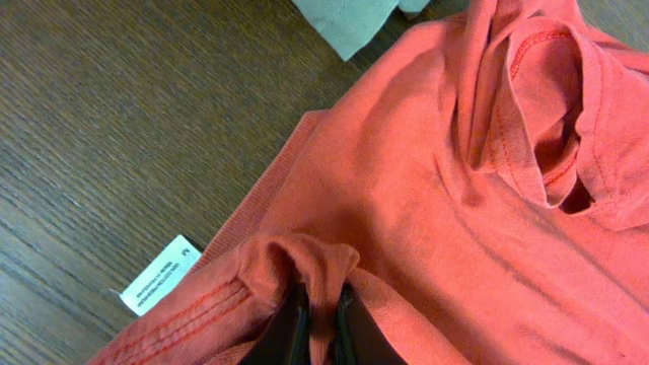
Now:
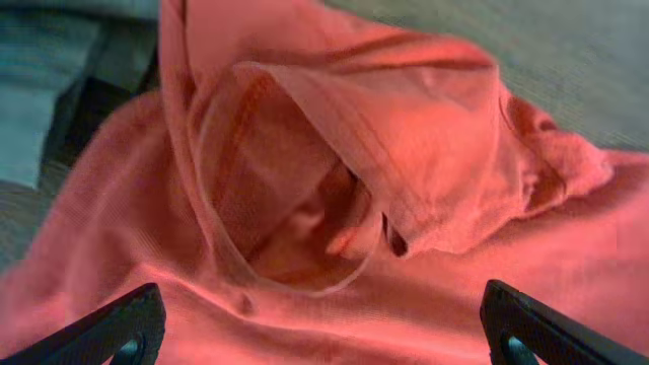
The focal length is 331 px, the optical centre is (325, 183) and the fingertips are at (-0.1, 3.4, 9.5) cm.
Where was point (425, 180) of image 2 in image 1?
[620, 156]
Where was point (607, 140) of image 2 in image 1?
out of view
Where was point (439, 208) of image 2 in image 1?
[622, 183]
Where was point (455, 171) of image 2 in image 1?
[645, 158]
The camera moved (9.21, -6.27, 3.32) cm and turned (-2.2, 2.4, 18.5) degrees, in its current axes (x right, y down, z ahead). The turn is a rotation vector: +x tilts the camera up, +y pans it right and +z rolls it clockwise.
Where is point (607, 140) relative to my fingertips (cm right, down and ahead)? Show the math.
Match in image 1: out of view, so can't triangulate
Depth by eye ≈ 19.7 cm
Right of the camera ≈ 17.1 cm
Down from the camera ≈ -2.6 cm
Offset = (right, down, depth) - fingertips = (17.1, -2.6, 19.7) - (-0.1, 3.4, 9.5) = (17.2, -6.0, 10.2) cm
Between the fingers? no
